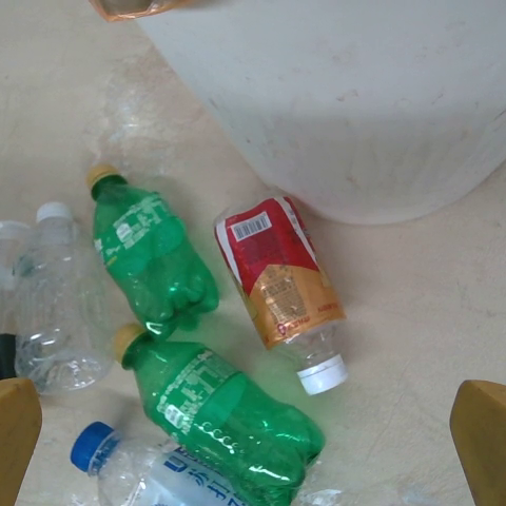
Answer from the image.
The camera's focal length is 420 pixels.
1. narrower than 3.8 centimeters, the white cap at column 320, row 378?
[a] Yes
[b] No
[a] Yes
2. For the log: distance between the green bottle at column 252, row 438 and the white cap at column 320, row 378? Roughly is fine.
5 centimeters
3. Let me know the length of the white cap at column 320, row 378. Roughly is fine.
3 centimeters
